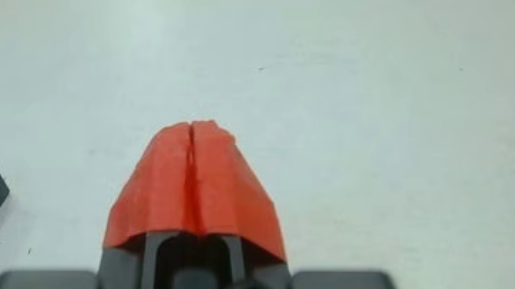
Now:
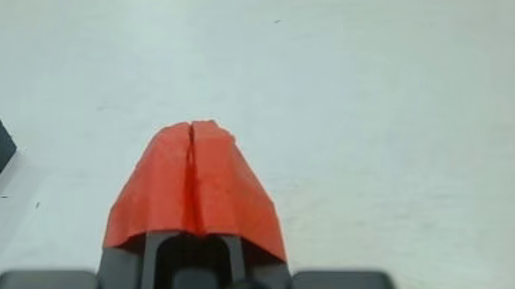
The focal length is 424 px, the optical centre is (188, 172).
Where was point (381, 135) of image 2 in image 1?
[357, 187]
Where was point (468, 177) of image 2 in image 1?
[436, 230]
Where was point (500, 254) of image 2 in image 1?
out of view
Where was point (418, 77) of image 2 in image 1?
[392, 129]
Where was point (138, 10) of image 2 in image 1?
[129, 51]
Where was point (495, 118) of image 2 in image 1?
[462, 172]
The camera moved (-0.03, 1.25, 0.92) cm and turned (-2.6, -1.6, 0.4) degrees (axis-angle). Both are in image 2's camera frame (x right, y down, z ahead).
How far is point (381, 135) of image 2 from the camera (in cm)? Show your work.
In image 1: (357, 187)
Lens distortion: small
Without the rotation = (357, 187) rotated by (2.6, 1.6, -0.4) degrees = (371, 167)
Shift in y = 167 - 135 = 32 px
Pixels from centre = 167 - 172 = -5 px
Depth = (focal length × move down - pixels from centre × move ahead) / shift = (424 × 1.25 - (-5) × 0.92) / 32 = (530 - (-4.6)) / 32 = 534.6 / 32 = 16.7 cm
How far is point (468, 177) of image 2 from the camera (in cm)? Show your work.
In image 1: (436, 230)
Lens distortion: small
Without the rotation = (436, 230) rotated by (2.6, 1.6, -0.4) degrees = (451, 210)
Shift in y = 210 - 177 = 33 px
Pixels from centre = 210 - 172 = 38 px
Depth = (focal length × move down - pixels from centre × move ahead) / shift = (424 × 1.25 - 38 × 0.92) / 33 = (530 - 34.96) / 33 = 495.04 / 33 = 15.0 cm
